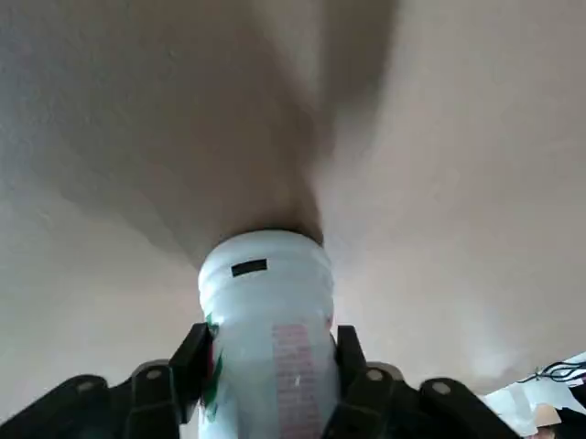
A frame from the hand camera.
- the white bottle seen at (265, 281) vertical displacement from TCP boresight, wrist camera (millimetres; positive means up): 31
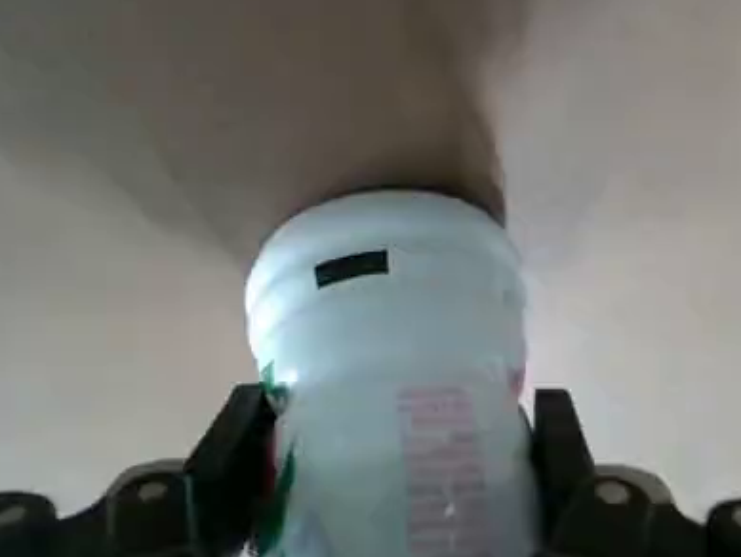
- the white bottle seen at (385, 296) vertical displacement from TCP boresight, wrist camera (millimetres; count up as positive): 31
